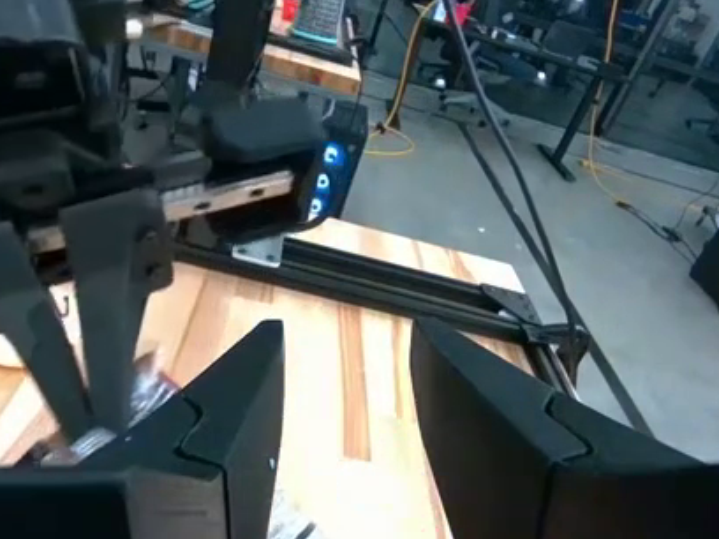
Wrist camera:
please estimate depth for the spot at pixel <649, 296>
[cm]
305.8 cm.

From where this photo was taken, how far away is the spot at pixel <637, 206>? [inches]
169.2 in.

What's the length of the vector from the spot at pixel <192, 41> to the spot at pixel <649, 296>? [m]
2.628 m.

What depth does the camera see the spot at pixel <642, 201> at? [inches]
175.5 in.

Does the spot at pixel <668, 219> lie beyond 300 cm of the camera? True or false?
True.

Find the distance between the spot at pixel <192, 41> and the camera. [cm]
134.4 cm.

